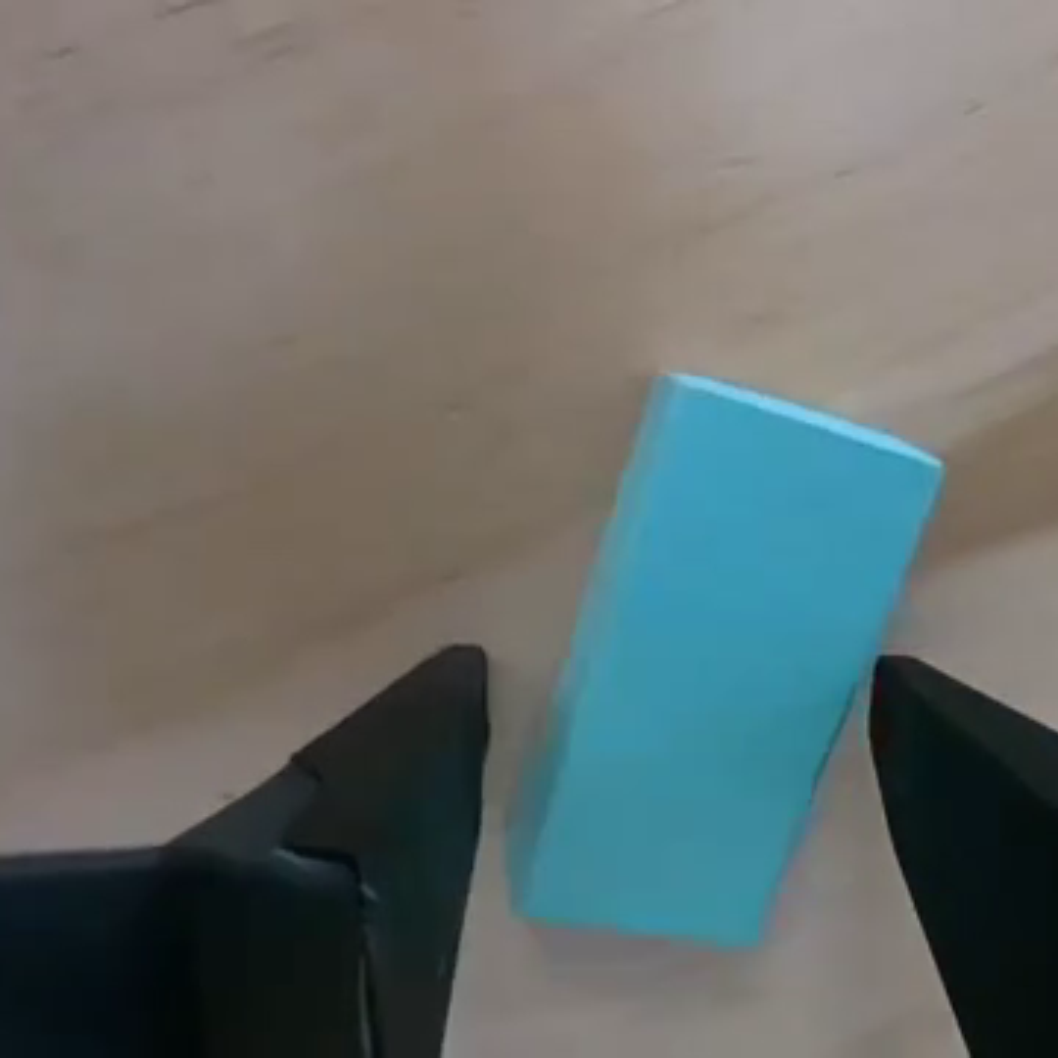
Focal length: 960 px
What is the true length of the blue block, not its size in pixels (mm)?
about 55 millimetres
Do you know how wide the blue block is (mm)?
about 28 millimetres
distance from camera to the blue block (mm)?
about 89 millimetres
